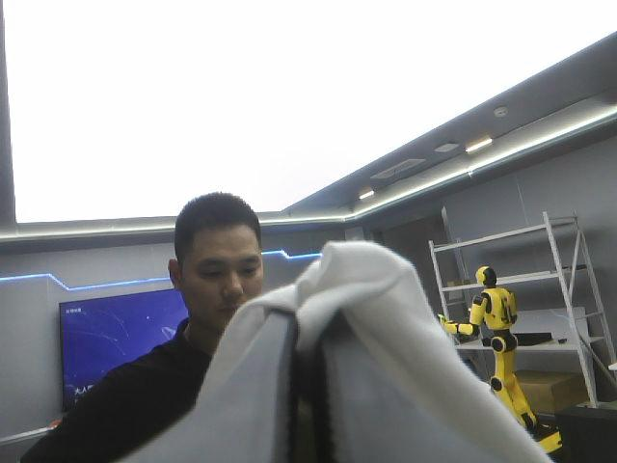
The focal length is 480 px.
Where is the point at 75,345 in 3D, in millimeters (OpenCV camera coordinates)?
(-2462, 1487, 5179)

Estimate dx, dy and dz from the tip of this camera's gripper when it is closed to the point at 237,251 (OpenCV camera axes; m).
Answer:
(-0.138, 0.057, 0.851)

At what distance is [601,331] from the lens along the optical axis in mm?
4336

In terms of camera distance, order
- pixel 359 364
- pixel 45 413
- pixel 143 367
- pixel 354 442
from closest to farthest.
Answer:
1. pixel 354 442
2. pixel 359 364
3. pixel 143 367
4. pixel 45 413

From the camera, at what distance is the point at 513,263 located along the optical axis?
498.1cm

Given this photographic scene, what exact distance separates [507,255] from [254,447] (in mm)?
5452

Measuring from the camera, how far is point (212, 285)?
959mm

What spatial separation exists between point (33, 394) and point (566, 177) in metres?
5.76

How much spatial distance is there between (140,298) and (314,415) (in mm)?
5919

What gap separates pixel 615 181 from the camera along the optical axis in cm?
454.4

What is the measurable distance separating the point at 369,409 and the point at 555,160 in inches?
219.81

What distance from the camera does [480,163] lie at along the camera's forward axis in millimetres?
5233

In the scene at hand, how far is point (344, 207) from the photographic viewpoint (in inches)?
259.14

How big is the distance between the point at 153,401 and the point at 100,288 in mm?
5045

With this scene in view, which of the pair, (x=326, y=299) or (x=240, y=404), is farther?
(x=326, y=299)

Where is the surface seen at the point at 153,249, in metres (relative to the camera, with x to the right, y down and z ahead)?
(-1.831, 0.505, 5.802)

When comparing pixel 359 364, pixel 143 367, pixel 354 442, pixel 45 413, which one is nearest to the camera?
pixel 354 442

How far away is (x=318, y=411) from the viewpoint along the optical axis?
95mm

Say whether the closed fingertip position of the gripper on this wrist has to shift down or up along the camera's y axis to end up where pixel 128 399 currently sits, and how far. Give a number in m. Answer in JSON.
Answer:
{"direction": "down", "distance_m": 0.311}

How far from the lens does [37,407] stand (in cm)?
476.5

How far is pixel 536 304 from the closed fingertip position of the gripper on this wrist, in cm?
509.6

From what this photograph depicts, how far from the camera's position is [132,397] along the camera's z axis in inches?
33.85

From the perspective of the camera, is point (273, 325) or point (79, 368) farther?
point (79, 368)

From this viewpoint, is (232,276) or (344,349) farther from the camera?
(232,276)

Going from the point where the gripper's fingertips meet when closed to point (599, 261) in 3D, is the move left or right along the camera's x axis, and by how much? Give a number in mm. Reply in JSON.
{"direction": "right", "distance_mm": 2761}

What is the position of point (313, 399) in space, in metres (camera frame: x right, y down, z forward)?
(0.002, 0.041, 0.103)

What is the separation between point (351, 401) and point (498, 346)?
403.6 cm
